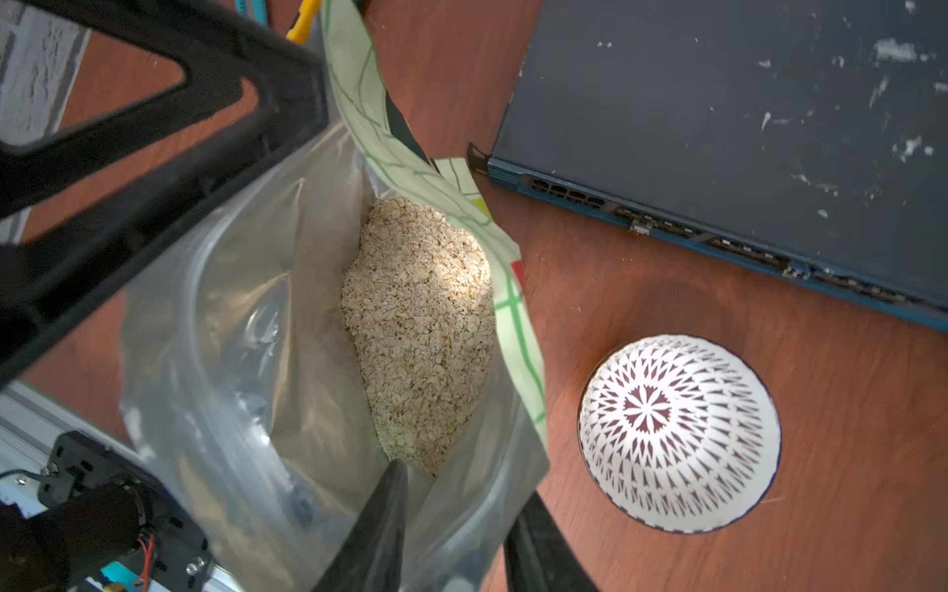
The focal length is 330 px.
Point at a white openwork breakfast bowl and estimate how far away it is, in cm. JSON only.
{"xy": [679, 424], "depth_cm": 24.2}
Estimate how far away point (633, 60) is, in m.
0.236
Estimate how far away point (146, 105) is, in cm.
10.4
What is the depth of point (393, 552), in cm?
6.3
